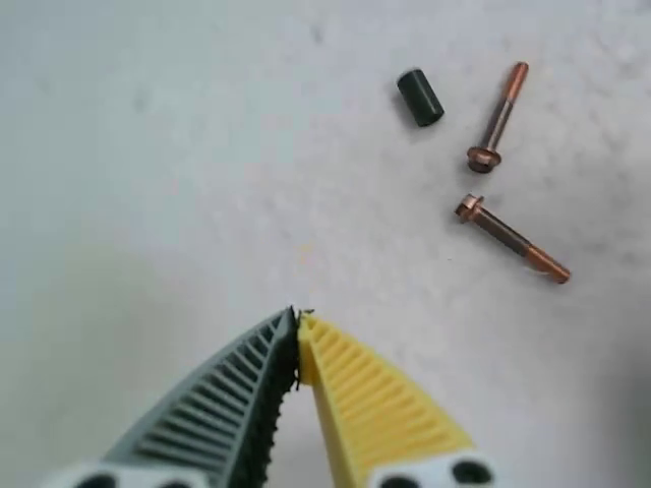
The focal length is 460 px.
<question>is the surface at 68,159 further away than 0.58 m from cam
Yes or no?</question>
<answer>No</answer>
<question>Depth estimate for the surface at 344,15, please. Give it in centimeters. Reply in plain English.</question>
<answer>From the lens, the surface at 344,15 is about 34.2 cm away.</answer>
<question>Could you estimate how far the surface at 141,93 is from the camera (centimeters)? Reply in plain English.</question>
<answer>Seen from the camera, the surface at 141,93 lies at a depth of 37.0 cm.</answer>
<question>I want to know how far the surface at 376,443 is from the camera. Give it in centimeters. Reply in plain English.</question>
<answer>The camera sees the surface at 376,443 at a depth of 8.6 cm.</answer>
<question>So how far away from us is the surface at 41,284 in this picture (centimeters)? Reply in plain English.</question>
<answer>Along the camera's viewing axis, the surface at 41,284 is 34.5 cm out.</answer>
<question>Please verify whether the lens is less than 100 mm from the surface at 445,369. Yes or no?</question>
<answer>No</answer>
